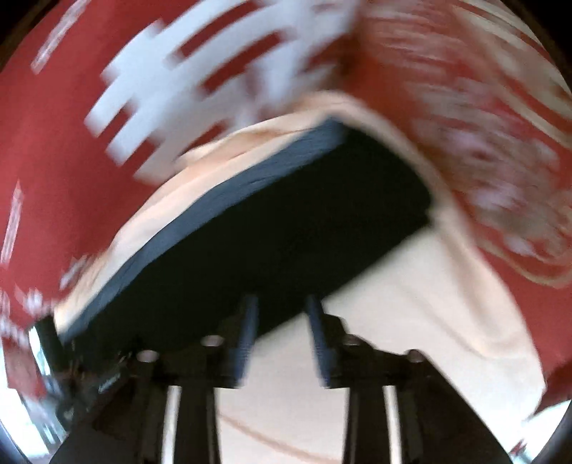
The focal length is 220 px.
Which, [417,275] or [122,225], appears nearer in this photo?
[417,275]

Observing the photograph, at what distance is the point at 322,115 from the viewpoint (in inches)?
8.75

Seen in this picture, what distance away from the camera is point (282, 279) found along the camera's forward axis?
0.190 metres

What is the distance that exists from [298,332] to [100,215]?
0.946 feet

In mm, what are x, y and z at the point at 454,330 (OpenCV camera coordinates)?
(143, 71, 128)

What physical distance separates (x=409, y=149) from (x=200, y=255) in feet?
0.801

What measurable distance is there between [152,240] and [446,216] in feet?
1.116

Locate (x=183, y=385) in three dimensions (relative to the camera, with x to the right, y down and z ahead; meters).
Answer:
(-0.031, 0.045, 0.054)

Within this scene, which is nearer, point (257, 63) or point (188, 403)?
point (188, 403)

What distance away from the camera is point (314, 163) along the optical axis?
20.8 centimetres

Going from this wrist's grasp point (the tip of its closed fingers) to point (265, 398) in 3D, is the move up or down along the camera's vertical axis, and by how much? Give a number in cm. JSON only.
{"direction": "down", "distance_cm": 10.4}

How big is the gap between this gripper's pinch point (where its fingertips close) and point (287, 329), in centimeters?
6.0

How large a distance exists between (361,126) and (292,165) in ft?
0.294

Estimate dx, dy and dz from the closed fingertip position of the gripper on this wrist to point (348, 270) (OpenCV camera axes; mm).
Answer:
(55, -15, 44)

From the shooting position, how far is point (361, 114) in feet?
0.671

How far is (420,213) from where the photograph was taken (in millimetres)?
162

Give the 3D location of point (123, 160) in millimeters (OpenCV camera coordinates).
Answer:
(-175, -93, 184)

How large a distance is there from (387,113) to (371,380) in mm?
238

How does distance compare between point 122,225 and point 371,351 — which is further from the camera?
point 122,225

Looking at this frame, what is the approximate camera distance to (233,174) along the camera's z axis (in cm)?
24.1

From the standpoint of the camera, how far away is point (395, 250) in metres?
0.165

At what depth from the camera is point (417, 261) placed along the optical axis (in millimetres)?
156

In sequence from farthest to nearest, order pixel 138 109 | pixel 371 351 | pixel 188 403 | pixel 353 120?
pixel 353 120 > pixel 138 109 > pixel 371 351 > pixel 188 403

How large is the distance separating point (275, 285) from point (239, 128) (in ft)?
0.563

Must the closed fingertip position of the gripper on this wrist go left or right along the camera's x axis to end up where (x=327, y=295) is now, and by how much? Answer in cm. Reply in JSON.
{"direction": "right", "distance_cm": 3.7}

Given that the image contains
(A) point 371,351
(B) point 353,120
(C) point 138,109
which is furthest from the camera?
(B) point 353,120

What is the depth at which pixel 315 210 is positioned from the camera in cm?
19.6
